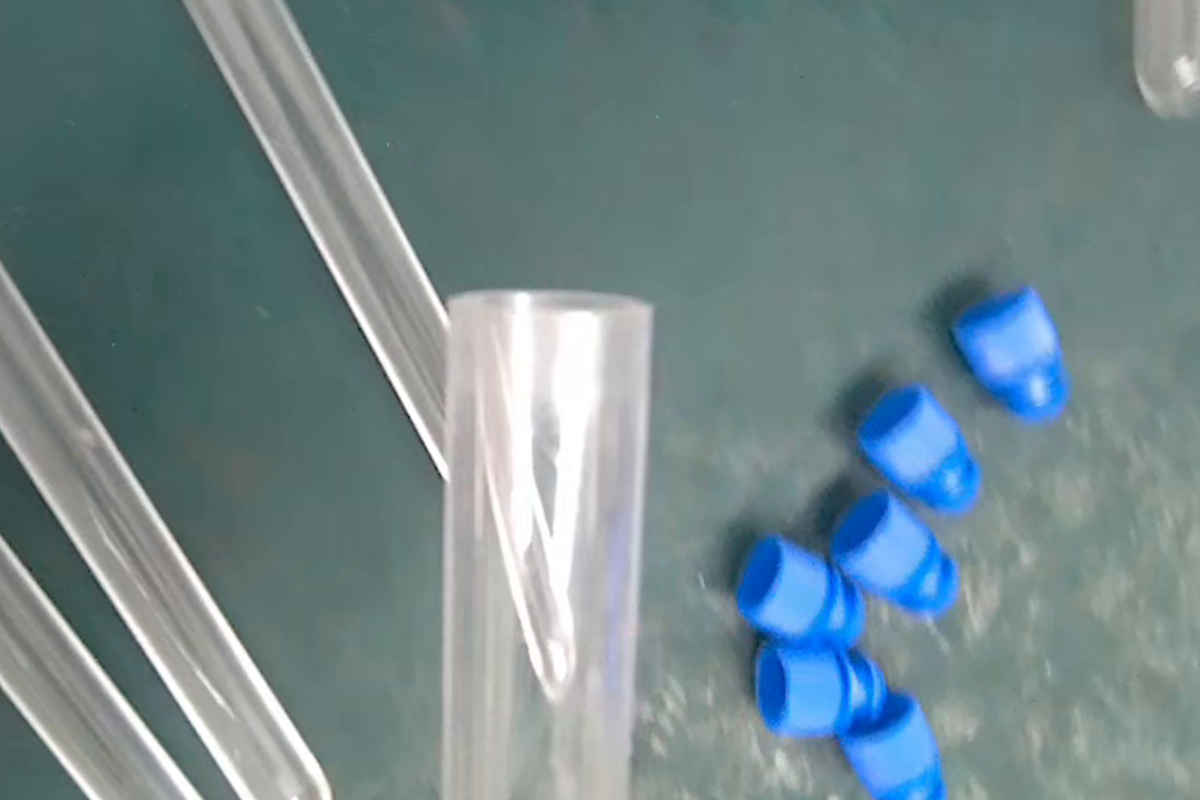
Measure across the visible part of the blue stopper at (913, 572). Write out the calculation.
Real size ≈ 2.4 cm
Opposite edges: (847, 514), (950, 605)
Size in pixels = √((950 − 847)² + (605 − 514)²) = 137 px
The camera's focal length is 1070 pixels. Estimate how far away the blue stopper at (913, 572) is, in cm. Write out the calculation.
Depth = focal length × real size ÷ size in pixels = 1070 × 2.4 ÷ 137 = 18.7 cm
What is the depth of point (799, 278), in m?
0.20
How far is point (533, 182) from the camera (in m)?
0.20
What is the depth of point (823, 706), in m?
0.19
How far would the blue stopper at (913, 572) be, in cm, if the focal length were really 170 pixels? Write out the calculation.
Depth = focal length × real size ÷ size in pixels = 170 × 2.4 ÷ 137 = 3.0 cm
